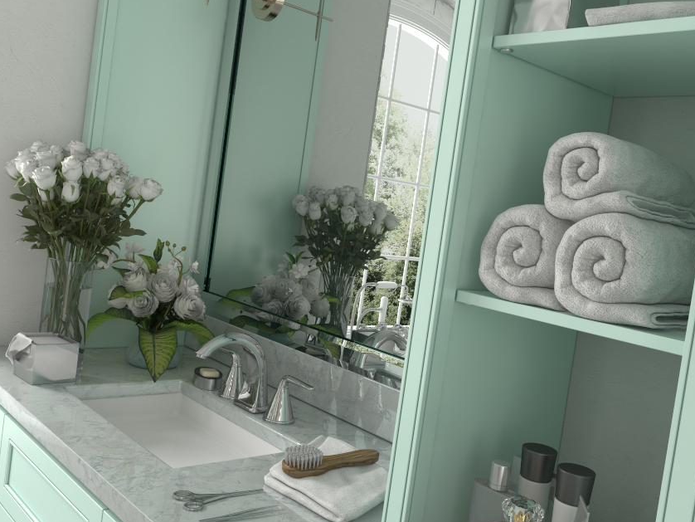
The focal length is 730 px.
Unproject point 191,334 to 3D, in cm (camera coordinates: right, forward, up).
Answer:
(-54, 256, -26)

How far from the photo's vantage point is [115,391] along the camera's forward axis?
2024 mm

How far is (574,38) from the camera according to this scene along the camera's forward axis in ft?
3.49

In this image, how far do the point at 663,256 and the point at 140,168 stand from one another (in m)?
1.80

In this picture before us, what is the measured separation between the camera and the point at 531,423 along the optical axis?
141 centimetres

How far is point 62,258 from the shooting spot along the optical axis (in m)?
2.06

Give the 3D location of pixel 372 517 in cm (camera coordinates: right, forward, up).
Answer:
(5, 137, -47)

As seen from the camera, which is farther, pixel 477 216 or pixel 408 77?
pixel 408 77

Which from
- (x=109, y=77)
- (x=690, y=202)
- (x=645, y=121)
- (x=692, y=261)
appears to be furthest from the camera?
(x=109, y=77)

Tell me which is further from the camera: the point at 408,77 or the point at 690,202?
the point at 408,77

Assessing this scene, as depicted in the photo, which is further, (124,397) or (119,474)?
(124,397)

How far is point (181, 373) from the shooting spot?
7.30 ft

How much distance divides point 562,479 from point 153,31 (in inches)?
74.4

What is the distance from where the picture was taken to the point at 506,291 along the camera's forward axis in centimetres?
112

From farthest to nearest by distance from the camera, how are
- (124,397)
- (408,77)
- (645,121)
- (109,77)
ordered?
1. (109,77)
2. (124,397)
3. (408,77)
4. (645,121)

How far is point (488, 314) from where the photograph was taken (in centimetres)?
127

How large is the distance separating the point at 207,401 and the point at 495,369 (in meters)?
1.00

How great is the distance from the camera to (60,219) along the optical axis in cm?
198

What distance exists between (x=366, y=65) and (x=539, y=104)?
2.63 ft

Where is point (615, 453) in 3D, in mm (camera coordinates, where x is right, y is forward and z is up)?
(511, 1404, -366)

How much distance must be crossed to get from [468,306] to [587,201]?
0.93 ft

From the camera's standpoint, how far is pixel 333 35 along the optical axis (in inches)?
82.6

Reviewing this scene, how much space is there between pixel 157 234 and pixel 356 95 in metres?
0.89
